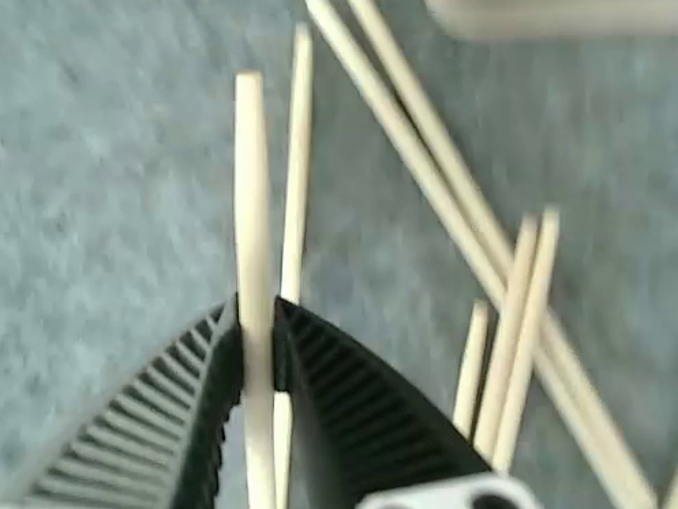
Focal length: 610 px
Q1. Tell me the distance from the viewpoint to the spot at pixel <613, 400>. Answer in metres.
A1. The camera is 0.193 m from the spot at pixel <613, 400>.

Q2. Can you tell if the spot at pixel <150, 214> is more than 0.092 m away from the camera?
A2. yep

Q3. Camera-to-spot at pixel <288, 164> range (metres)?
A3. Roughly 0.193 m from the viewpoint.

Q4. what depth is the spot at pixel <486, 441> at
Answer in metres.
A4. 0.193 m from the camera.

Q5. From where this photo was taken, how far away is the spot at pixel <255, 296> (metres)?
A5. That's 0.123 m.

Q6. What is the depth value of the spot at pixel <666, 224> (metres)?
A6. 0.191 m, roughly.

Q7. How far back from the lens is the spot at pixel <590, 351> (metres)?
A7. Somewhere near 0.193 m.

